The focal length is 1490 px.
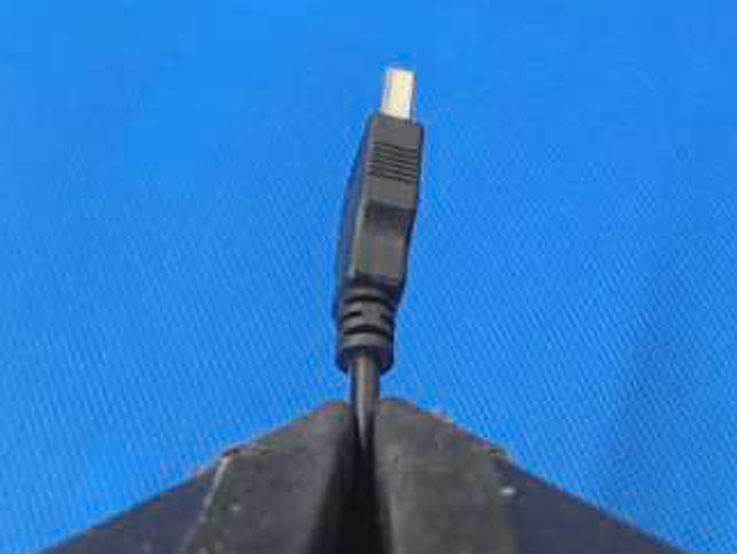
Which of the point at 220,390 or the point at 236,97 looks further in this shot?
the point at 236,97

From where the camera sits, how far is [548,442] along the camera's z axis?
9.66 inches

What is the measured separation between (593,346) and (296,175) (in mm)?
64

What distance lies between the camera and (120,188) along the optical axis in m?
0.27

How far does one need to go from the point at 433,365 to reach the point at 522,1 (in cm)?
9.0

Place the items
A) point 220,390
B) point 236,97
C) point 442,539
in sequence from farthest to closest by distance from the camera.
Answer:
point 236,97 > point 220,390 > point 442,539

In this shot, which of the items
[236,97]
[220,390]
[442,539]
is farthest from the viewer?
[236,97]

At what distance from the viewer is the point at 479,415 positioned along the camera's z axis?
248 mm

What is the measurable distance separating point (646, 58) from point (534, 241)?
0.05 meters

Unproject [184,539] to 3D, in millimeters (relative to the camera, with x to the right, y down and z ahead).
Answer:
(-14, 19, 110)

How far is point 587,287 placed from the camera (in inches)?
10.39

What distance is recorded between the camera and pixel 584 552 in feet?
0.35

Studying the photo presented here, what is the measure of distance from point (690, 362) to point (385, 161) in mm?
113

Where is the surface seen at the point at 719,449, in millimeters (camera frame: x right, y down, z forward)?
(58, 29, 246)

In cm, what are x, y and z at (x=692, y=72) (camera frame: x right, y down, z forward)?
(6.4, -4.0, 29.5)

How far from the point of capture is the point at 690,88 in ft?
0.96

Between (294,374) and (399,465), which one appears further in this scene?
(294,374)

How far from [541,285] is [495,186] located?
23 millimetres

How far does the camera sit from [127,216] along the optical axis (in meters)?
0.27

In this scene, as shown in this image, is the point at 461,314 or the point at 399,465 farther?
the point at 461,314

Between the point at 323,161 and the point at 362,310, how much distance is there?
13.1 cm

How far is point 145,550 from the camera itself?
10.7 centimetres

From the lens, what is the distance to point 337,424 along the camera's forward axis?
145 millimetres
